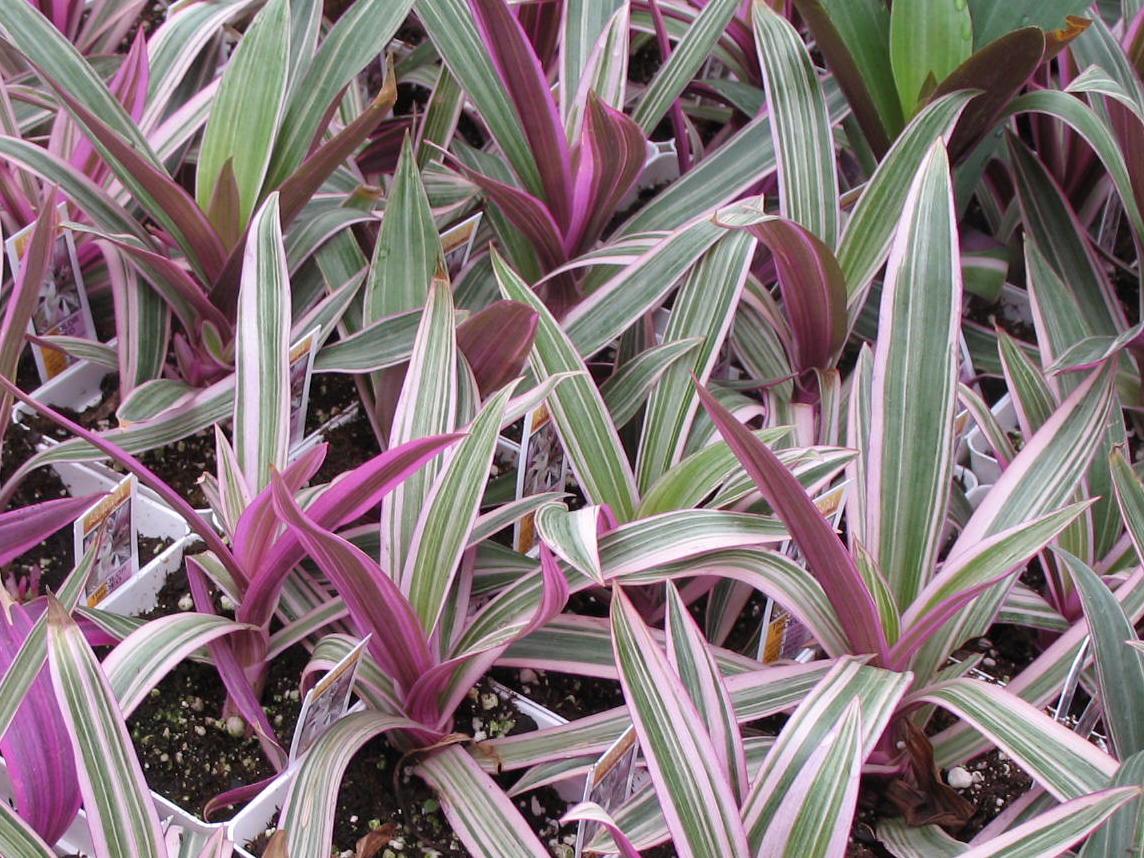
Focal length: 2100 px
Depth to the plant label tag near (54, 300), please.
99.2 cm
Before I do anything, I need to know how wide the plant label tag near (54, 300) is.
2.5 cm
